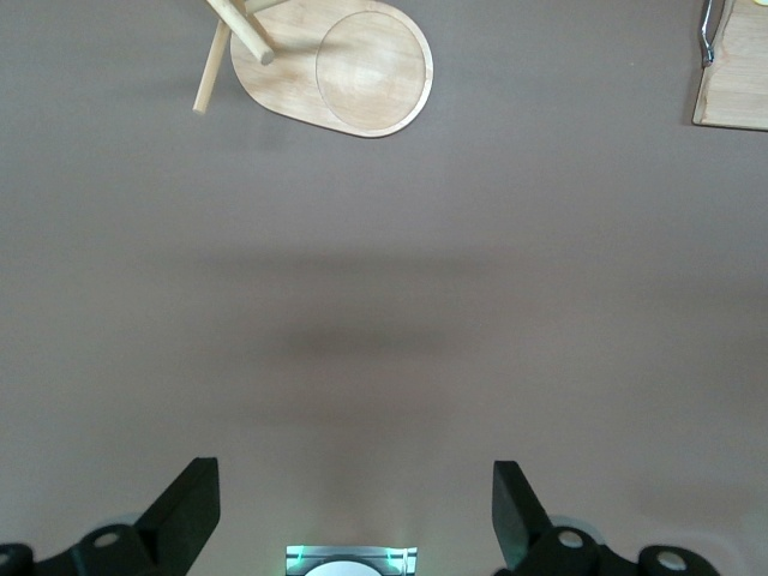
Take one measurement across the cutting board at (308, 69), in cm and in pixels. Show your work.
Physical size ≈ 21.6 cm
Opposite edges: (234, 69), (432, 69)
Size in the image = 432 - 234 = 198 px
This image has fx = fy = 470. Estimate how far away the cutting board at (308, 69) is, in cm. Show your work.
Distance = focal length × physical size / size in the image = 470 × 21.6 / 198 = 51.3 cm
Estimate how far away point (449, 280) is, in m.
0.583
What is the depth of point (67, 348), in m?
0.587
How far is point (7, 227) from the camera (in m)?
0.541
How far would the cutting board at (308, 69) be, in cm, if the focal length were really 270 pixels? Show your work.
Distance = focal length × physical size / size in the image = 270 × 21.6 / 198 = 29.5 cm
